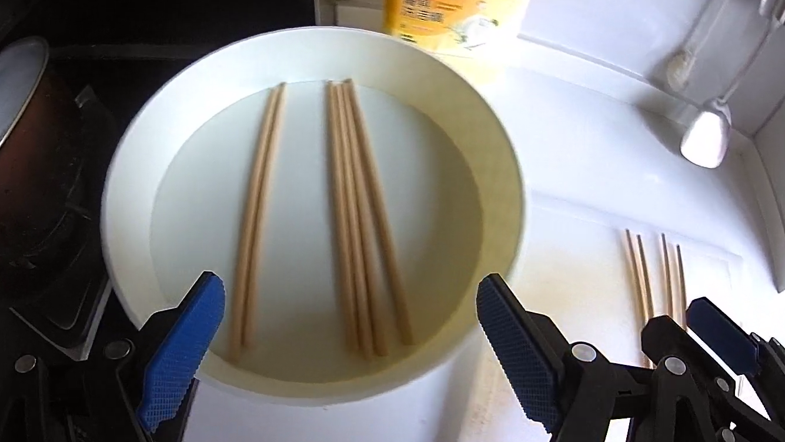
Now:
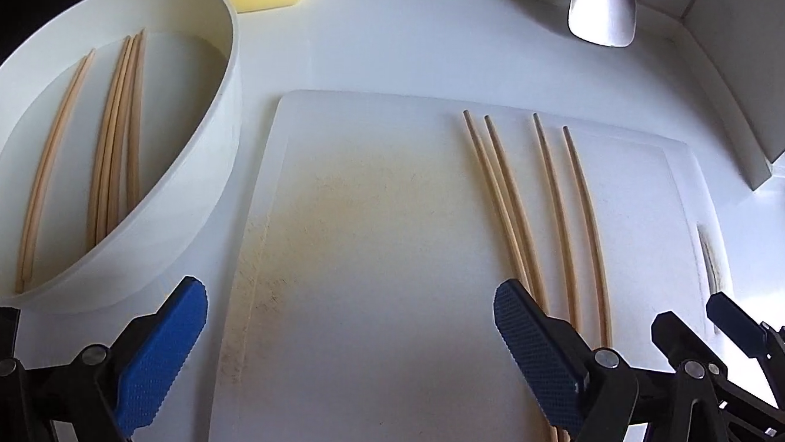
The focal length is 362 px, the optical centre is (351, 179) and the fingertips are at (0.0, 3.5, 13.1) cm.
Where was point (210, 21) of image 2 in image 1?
[444, 101]
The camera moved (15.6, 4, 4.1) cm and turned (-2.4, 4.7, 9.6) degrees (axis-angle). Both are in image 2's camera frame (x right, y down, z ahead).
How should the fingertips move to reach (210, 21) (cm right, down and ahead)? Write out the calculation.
Match in image 1: (444, 101)
Lens distortion: too large to triangulate
Estimated depth ≈ 25.5 cm
Right of the camera ≈ -11.3 cm
Down from the camera ≈ -12.7 cm
Offset = (right, down, depth) - fingertips = (-11.3, -12.7, 25.5) - (0.0, 3.5, 13.1) = (-11.3, -16.2, 12.4) cm
Between the fingers? no
